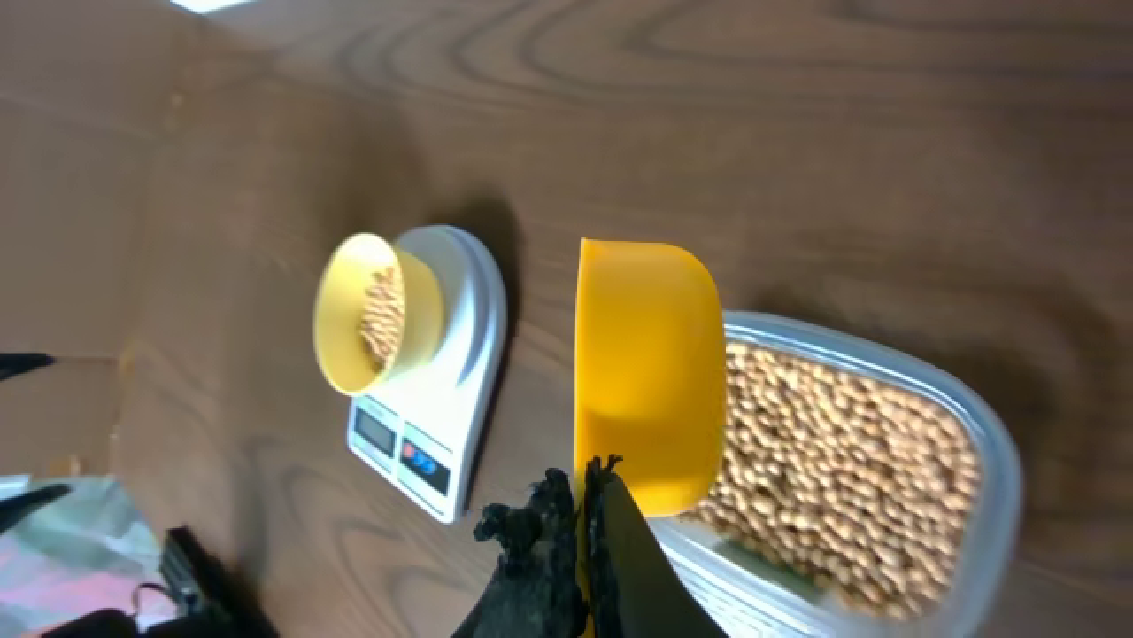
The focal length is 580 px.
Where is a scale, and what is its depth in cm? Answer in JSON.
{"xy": [415, 426], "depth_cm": 46.7}
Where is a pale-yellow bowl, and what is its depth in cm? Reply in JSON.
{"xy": [363, 256], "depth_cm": 45.0}
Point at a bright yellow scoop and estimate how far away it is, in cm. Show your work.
Position in the image: (647, 316)
Endpoints: (576, 377), (725, 380)
Apparent span = √((725 - 576)² + (380 - 377)²) = 149 px
Physical span ≈ 3.1 cm
Depth = focal length · physical span / apparent span = 580 · 3.1 / 149 = 12.1 cm
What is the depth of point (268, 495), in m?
0.647
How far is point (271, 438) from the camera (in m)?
0.653
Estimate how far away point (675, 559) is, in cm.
26.3
